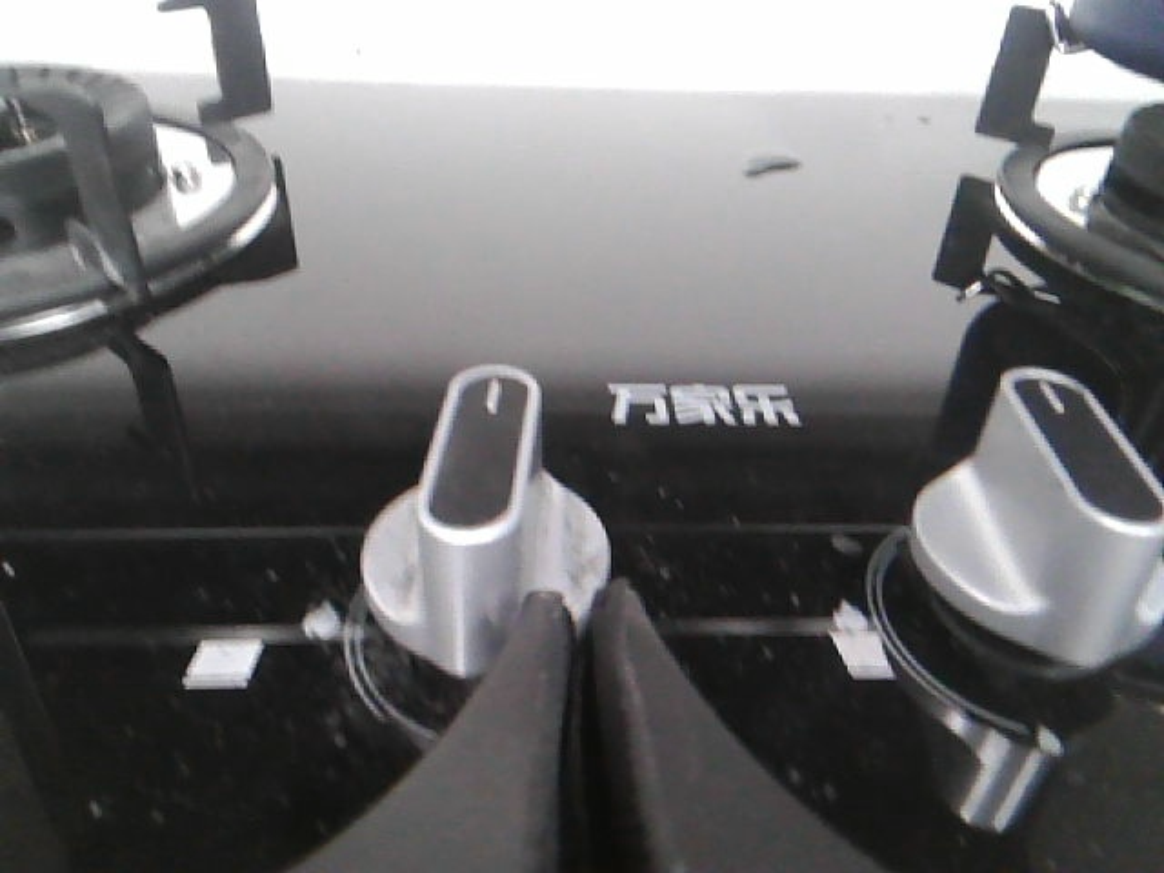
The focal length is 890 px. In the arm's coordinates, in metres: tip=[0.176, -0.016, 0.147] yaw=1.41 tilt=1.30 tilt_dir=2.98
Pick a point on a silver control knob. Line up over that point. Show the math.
Silver control knob: at (486, 531)
Going straight down, the gripper lands at: (574, 826)
Offset right in the picture ≈ -0.014 m
Offset up in the picture ≈ 0.024 m
Picture right, in the arm's axes = (cos(yaw), sin(yaw)) = (cos(1.41), sin(1.41)) = (0.160, 0.987)
Picture up, in the arm's axes = (-sin(yaw), cos(yaw)) = (-0.987, 0.160)
Move = offset right · picture right + offset up · picture up = -0.014 · (0.160, 0.987) + 0.024 · (-0.987, 0.160) = (-0.026, -0.010) m
Target = tip + move = (0.176, -0.016) + (-0.026, -0.010) = (0.150, -0.026) m
Length of the move = √((-0.026)² + (-0.010)²) = 0.028 m
Lined up already (within 0.02 m)? 0.028 ≥ 0.02, so no
